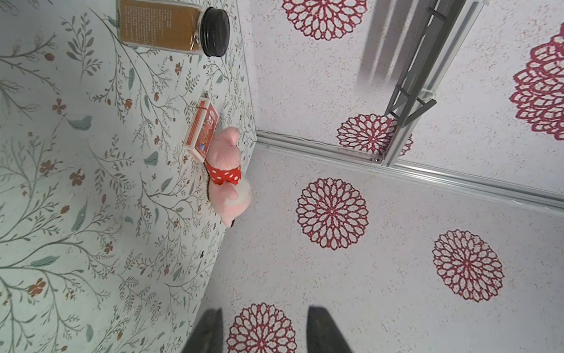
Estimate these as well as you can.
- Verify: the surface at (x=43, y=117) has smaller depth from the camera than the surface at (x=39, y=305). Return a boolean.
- True
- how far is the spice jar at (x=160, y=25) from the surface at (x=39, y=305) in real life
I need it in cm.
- I get 27.0 cm.
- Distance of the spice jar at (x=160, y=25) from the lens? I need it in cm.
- About 27.3 cm.
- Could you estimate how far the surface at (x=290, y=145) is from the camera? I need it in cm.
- Estimated at 97.0 cm.
